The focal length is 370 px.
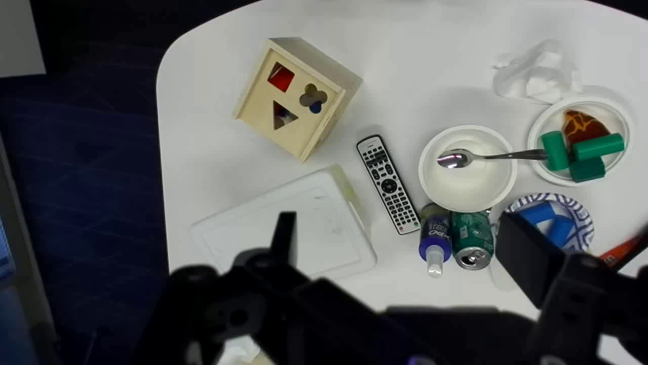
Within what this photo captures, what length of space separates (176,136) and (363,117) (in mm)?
400

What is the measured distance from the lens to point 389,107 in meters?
0.67

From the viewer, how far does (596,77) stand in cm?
58.0

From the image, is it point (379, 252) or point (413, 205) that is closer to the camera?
point (413, 205)

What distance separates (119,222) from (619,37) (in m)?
2.00

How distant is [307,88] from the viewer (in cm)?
53.5

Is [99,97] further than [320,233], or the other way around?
[99,97]

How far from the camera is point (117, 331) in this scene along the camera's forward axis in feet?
7.09

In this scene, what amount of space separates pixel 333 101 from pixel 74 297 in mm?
2320

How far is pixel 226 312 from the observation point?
4.39 inches

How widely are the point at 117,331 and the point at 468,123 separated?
7.621ft

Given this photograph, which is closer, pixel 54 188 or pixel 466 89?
pixel 466 89

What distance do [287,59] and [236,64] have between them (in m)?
0.22

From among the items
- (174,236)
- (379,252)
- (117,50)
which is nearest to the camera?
(379,252)

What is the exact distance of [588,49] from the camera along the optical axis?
1.866ft

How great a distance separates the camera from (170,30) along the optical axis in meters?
1.45

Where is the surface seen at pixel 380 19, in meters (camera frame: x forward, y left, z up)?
(0.617, -0.089, 0.273)

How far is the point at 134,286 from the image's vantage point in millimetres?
1989

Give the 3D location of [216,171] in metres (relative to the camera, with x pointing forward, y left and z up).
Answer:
(0.794, 0.235, 0.026)

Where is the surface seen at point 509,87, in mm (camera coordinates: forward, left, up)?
(592, -290, 153)

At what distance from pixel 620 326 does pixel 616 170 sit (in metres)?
0.65

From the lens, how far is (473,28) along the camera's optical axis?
23.31 inches

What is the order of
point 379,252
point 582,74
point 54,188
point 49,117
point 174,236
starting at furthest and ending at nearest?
point 54,188
point 49,117
point 174,236
point 379,252
point 582,74
